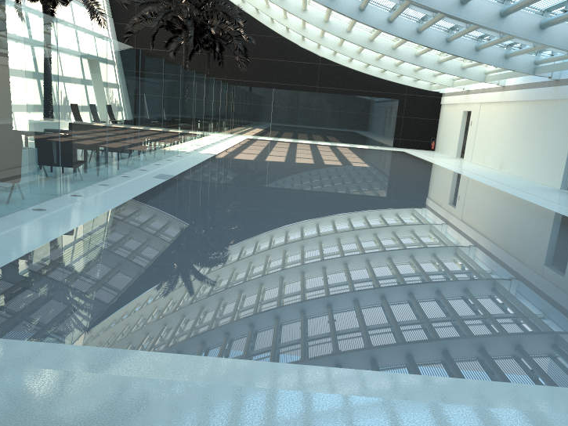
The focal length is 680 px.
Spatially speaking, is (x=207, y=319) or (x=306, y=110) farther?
(x=306, y=110)

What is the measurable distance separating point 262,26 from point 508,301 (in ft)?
119

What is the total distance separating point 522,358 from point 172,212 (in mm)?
6862

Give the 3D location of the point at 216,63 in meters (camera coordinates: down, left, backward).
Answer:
(-8.35, 3.87, -41.49)

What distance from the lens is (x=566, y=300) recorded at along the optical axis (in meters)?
7.27

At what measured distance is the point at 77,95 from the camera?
1215 cm

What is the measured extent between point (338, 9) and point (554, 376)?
1931 centimetres

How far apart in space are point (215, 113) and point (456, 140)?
498 inches

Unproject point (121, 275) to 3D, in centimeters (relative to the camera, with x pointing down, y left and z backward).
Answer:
(61, 161, -676)

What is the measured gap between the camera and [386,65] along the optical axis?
114 feet

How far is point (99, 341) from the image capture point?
15.8ft

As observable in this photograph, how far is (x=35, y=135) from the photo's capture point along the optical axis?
33.6ft

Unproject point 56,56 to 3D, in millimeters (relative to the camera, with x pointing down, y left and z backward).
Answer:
(-2334, 3472, -11055)

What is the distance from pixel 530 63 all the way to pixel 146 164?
41.8 feet

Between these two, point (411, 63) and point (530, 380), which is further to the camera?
point (411, 63)

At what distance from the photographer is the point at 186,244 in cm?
852

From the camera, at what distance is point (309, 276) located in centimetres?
739

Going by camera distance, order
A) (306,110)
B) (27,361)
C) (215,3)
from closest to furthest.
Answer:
(27,361) → (215,3) → (306,110)

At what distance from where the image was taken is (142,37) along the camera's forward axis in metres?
41.4

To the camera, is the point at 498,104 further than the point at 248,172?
Yes

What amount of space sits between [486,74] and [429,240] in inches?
797

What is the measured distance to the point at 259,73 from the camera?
4152cm

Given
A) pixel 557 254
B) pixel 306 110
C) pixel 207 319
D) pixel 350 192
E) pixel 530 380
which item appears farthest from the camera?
pixel 306 110
